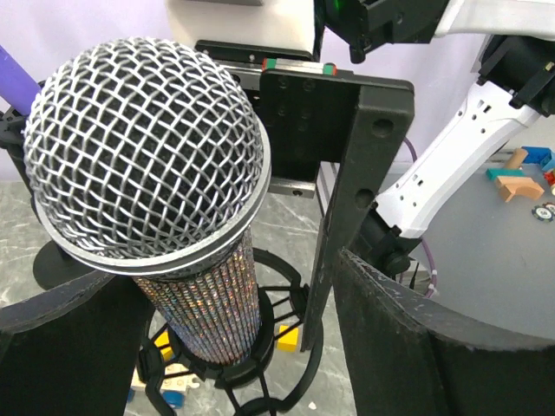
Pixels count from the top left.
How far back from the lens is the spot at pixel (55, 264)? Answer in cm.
approximately 55.8 centimeters

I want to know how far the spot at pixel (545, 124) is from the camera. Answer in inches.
approximately 34.4 inches

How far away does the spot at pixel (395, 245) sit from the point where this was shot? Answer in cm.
approximately 48.4 centimeters

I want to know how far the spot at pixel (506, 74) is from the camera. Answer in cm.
approximately 39.1 centimeters

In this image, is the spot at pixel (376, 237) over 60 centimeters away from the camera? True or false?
false

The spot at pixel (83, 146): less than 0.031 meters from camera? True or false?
false

